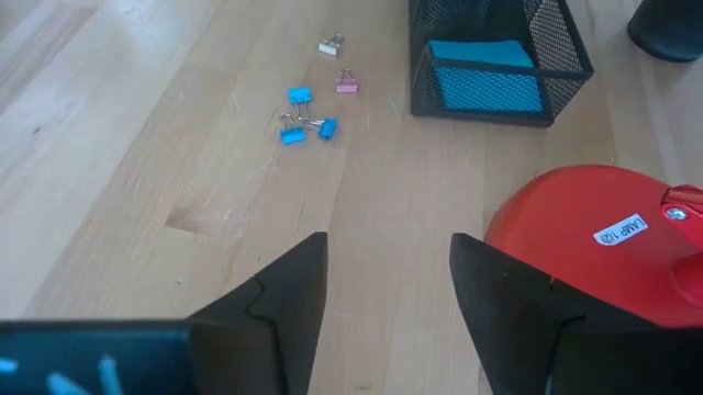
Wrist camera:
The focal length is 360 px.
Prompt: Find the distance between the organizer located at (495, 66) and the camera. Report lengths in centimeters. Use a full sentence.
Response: The distance from the camera to the organizer located at (495, 66) is 22.3 cm.

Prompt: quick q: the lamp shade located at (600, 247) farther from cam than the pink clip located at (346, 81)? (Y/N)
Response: N

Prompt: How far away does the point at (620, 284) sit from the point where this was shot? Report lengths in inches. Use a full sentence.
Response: The range from the camera to the point at (620, 284) is 7.2 in.

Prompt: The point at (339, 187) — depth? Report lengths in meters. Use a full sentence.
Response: Looking through the camera, the point at (339, 187) is about 0.231 m away.

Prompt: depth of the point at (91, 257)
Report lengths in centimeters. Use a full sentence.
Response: The estimated depth of the point at (91, 257) from the camera is 19.9 cm.

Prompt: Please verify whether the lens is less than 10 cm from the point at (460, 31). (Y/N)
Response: N

